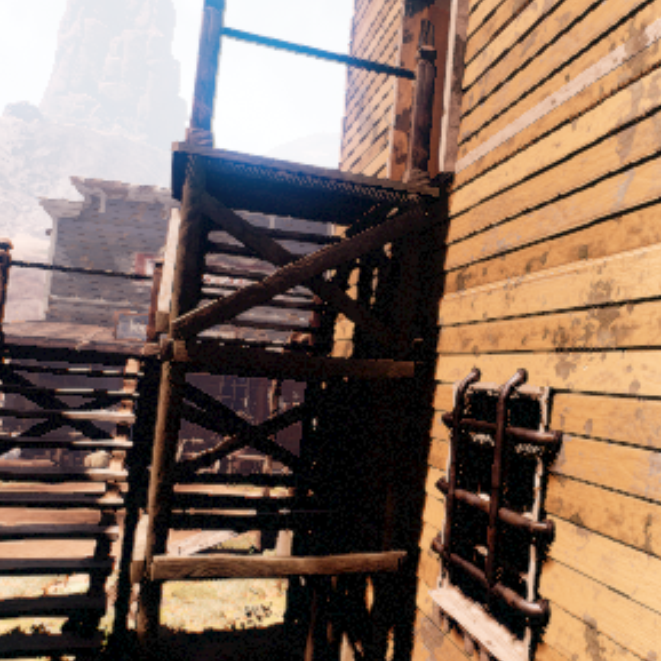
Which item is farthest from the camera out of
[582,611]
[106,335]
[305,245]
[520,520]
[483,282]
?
[305,245]

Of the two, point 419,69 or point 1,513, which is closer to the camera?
point 419,69

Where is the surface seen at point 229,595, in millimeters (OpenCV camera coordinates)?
(-1317, 3773, 10910)

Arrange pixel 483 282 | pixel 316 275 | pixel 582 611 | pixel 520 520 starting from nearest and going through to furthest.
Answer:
pixel 582 611 → pixel 520 520 → pixel 483 282 → pixel 316 275

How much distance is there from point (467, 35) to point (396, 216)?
155 centimetres

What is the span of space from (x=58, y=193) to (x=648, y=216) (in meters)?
90.3

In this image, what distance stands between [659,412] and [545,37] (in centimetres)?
256

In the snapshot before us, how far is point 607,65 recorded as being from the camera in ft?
11.5

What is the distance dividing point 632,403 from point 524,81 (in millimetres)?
2422

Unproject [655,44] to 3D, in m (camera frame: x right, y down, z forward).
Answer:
(1.50, -1.32, 3.14)

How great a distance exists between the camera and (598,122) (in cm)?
358

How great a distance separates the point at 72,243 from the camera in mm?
25451

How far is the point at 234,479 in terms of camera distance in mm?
9540

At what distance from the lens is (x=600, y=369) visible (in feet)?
10.9

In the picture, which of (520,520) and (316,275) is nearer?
(520,520)

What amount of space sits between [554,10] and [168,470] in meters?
3.90

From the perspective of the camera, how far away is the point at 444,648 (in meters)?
4.93

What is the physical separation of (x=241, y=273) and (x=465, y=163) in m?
2.82

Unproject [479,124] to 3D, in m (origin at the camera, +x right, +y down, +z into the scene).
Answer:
(1.11, -1.51, 5.24)

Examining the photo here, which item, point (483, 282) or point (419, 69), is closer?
point (483, 282)

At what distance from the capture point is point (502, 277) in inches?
181

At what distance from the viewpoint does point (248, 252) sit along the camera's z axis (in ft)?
23.6

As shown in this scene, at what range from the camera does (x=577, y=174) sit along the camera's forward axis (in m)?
3.73
